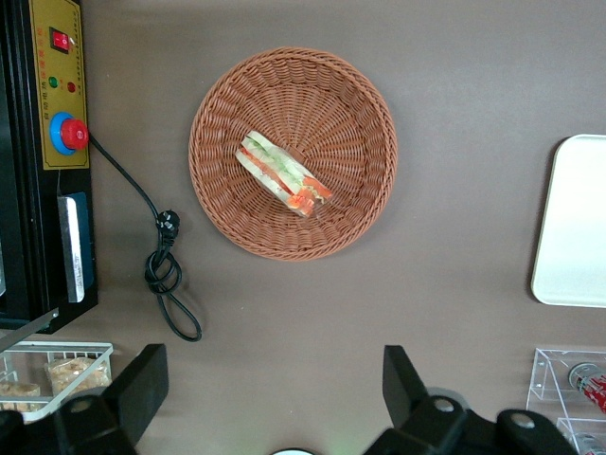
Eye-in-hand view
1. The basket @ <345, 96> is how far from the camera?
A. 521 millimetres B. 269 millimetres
A.
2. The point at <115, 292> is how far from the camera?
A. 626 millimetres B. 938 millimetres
A.
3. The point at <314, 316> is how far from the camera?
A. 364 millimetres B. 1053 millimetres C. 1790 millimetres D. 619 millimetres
D.
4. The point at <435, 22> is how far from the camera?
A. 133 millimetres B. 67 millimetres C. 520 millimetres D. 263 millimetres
C.
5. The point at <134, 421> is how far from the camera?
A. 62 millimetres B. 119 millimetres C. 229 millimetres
B.
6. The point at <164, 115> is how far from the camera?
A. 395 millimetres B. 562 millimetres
B.
